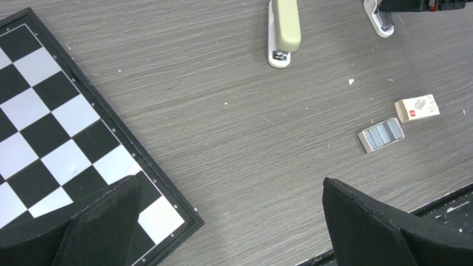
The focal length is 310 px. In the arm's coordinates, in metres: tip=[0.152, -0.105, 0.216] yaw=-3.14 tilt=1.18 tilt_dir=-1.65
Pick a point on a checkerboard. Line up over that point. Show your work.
Checkerboard: pixel (33, 147)
Where the gripper would land: (199, 214)
Offset right in the picture ≈ -0.170 m
Offset up in the picture ≈ 0.062 m
Picture right, in the arm's axes = (cos(yaw), sin(yaw)) = (cos(-3.14), sin(-3.14)) = (-1.000, -0.002)
Picture up, in the arm's axes = (-sin(yaw), cos(yaw)) = (0.002, -1.000)
Move = offset right × picture right + offset up × picture up = -0.170 × (-1.000, -0.002) + 0.062 × (0.002, -1.000) = (0.170, -0.062) m
Goal = tip + move = (0.152, -0.105) + (0.170, -0.062) = (0.322, -0.167) m
Distance to move = √(0.170² + (-0.062)²) = 0.181 m
Lined up to begin with (within 0.02 m)? 0.181 ≥ 0.02, so no
